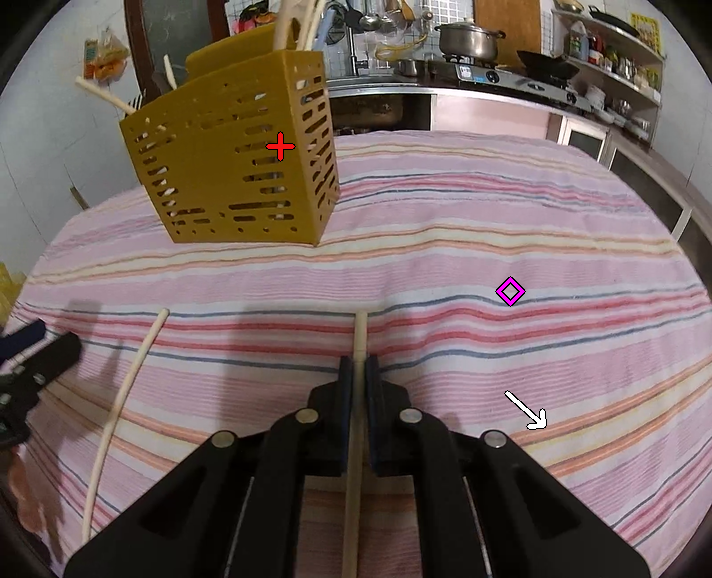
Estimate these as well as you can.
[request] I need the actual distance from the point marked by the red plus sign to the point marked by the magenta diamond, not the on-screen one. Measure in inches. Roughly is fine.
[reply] I'd say 6 in.
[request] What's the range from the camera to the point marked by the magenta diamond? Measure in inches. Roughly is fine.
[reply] 5 in from the camera.
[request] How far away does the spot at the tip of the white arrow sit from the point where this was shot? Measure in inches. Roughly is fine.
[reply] Roughly 4 in.
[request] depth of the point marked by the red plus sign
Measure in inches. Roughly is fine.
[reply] About 5 in.
